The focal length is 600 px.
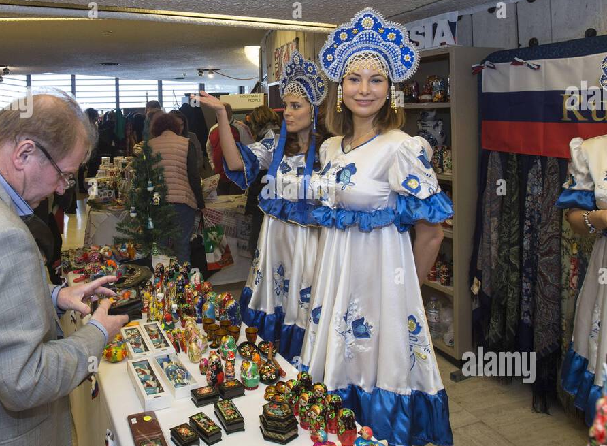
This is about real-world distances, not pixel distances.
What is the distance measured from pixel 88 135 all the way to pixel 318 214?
126 centimetres

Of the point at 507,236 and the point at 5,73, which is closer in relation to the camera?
the point at 507,236

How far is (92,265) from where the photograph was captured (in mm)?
3595

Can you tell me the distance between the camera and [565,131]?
308cm

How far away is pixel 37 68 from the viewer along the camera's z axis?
1246 cm

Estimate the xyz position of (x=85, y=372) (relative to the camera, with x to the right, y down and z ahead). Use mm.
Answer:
(-516, 352, 1405)

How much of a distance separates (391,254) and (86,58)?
943 centimetres

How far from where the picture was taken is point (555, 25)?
331cm

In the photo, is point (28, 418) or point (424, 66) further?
point (424, 66)

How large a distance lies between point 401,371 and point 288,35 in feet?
16.3

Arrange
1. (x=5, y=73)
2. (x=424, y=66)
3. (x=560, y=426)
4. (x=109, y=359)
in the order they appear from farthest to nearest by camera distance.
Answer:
(x=5, y=73)
(x=424, y=66)
(x=560, y=426)
(x=109, y=359)

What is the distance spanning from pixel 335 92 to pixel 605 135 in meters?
1.19

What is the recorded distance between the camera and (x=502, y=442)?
3.02m

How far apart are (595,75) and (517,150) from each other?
2.12 feet

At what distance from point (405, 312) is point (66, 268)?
230 centimetres

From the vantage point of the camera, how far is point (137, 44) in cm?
808

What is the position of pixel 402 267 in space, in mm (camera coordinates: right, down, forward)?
(409, 186, 2466)

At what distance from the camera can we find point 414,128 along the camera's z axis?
4614 millimetres

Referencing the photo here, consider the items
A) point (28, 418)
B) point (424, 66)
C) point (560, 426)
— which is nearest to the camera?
point (28, 418)

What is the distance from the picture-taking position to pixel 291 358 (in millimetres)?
3158

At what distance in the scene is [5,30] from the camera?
695 cm

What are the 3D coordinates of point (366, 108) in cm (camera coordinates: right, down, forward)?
(26, -48, 249)
